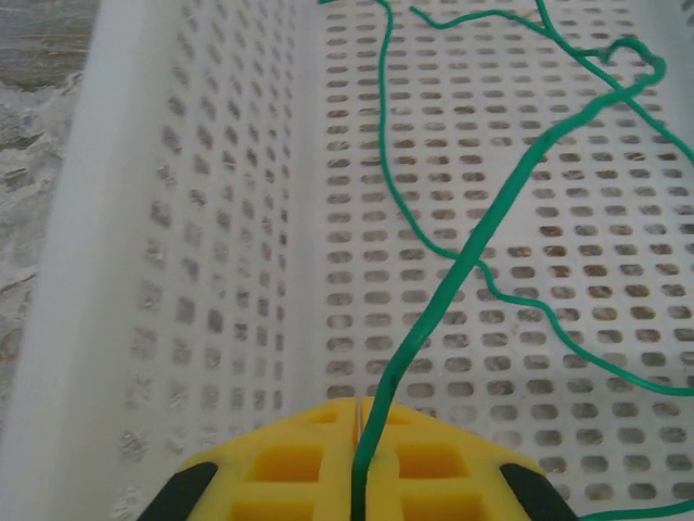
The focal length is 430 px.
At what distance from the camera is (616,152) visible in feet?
0.663

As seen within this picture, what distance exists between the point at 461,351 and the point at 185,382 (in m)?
0.110

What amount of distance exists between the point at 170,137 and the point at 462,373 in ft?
0.436

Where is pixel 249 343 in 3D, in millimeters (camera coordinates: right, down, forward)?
(-33, 26, 136)

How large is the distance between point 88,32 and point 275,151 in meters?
0.164

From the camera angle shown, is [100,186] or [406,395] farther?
[406,395]

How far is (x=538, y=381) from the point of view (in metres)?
0.167

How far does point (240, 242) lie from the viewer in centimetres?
13.8

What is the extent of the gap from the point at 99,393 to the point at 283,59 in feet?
0.552

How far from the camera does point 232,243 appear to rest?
0.133m

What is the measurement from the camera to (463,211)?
193 millimetres

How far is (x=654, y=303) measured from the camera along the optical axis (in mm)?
177

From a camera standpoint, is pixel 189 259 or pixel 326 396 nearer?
pixel 189 259

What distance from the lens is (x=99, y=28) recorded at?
101 millimetres

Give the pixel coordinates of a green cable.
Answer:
(506, 200)

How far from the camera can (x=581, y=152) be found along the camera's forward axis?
202mm

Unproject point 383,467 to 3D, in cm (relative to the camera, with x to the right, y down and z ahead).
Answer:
(0.5, 3.1, 6.3)

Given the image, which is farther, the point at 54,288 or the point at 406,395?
the point at 406,395
